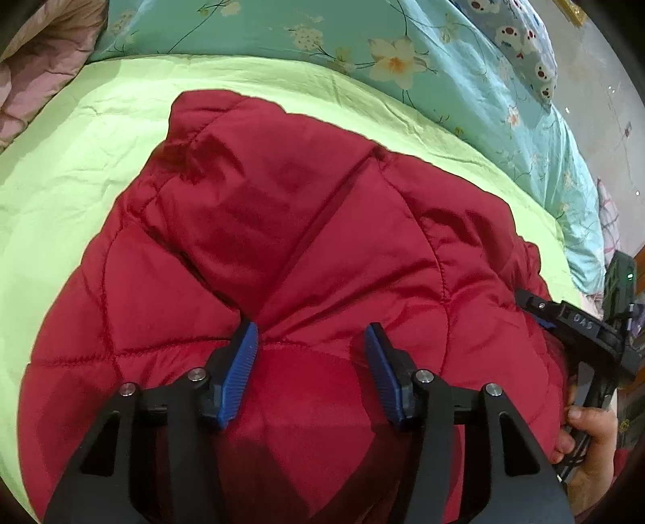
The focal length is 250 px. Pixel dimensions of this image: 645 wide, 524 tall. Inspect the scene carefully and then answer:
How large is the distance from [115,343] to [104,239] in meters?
0.063

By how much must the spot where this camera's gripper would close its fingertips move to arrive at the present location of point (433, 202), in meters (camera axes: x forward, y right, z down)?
(0.004, 0.074, -0.072)

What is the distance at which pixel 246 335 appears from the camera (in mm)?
94

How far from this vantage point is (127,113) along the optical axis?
0.675ft

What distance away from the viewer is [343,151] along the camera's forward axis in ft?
0.403

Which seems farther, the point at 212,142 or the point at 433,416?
the point at 212,142

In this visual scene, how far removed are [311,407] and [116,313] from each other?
0.334ft

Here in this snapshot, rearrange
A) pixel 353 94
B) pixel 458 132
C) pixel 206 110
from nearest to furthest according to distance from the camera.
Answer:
pixel 206 110 → pixel 353 94 → pixel 458 132

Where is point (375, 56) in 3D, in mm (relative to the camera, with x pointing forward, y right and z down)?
(296, 108, -344)

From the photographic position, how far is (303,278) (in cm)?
11.6

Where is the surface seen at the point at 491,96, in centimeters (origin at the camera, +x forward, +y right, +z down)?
(32.0, 37.1, -34.3)

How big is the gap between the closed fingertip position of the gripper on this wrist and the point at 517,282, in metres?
0.161

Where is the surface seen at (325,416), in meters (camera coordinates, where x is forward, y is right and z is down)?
(0.088, 0.006, 0.063)

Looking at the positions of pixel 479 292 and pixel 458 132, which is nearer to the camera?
pixel 479 292

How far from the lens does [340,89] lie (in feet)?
1.089

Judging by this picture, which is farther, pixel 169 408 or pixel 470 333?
pixel 470 333

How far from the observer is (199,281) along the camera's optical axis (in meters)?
0.116

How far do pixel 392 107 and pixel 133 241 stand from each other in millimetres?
435

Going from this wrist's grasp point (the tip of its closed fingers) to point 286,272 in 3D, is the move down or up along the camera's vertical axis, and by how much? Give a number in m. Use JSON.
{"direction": "up", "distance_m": 0.031}

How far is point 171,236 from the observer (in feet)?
0.372

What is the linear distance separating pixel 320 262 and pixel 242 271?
37 mm

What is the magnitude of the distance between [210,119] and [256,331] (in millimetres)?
113

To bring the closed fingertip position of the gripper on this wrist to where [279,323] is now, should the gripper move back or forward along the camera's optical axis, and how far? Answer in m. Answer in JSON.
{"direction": "back", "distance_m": 0.020}

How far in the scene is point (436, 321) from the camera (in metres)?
0.116

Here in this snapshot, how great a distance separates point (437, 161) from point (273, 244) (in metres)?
0.407

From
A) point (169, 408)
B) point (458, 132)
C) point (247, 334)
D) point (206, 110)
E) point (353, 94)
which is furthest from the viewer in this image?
point (458, 132)

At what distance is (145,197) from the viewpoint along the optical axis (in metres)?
0.119
